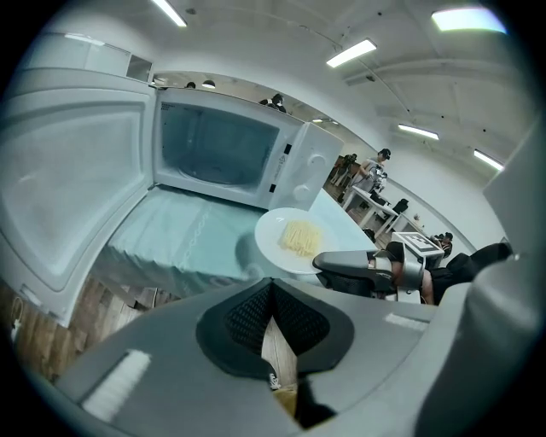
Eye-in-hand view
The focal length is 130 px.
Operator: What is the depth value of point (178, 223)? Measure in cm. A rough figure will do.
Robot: 22 centimetres.
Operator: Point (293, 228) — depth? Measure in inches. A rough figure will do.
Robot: 9 inches.
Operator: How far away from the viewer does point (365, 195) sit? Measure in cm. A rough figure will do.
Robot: 171 centimetres.
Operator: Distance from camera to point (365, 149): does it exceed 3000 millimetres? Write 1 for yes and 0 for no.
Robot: 1
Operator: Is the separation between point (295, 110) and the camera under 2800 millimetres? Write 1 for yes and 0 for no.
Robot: 0
